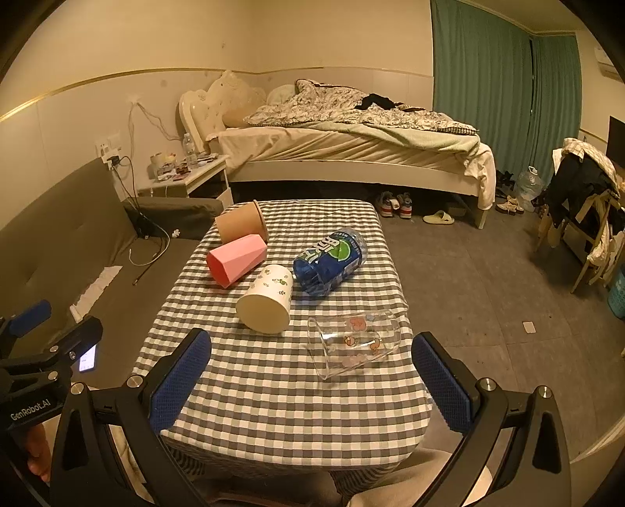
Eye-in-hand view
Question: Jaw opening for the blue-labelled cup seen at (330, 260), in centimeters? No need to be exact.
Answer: 7 centimeters.

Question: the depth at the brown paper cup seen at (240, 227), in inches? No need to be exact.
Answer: 17 inches.

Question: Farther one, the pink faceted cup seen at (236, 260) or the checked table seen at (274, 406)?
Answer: The pink faceted cup.

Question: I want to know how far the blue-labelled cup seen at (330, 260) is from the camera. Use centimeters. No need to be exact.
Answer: 34 centimeters.

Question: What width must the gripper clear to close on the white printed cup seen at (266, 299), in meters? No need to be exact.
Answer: 0.06 meters.

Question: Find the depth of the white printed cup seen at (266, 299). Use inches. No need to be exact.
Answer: 11 inches.

